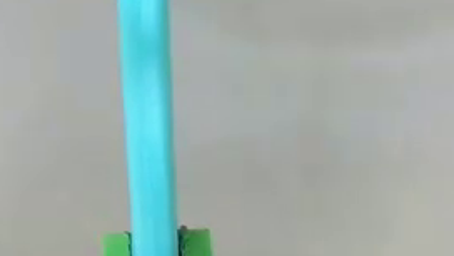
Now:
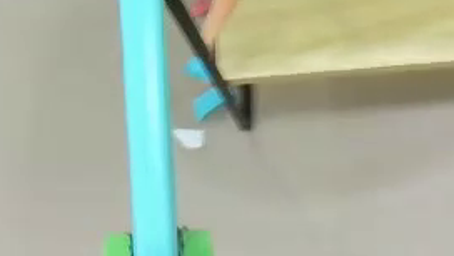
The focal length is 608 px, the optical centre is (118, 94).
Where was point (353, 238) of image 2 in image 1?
[324, 92]
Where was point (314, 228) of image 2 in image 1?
[282, 72]
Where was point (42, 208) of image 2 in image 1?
out of view
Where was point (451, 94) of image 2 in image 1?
out of view
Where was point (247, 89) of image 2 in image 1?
out of view
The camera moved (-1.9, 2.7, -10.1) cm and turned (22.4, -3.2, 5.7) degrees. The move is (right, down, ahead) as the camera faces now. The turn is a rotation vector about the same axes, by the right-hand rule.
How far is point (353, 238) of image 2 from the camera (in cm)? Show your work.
Same point in image 1: (324, 92)
Lens distortion: too large to triangulate
Depth by eye ≈ 55.4 cm
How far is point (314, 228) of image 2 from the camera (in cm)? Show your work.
Same point in image 1: (282, 72)
Lens distortion: too large to triangulate
Depth by eye ≈ 57.1 cm
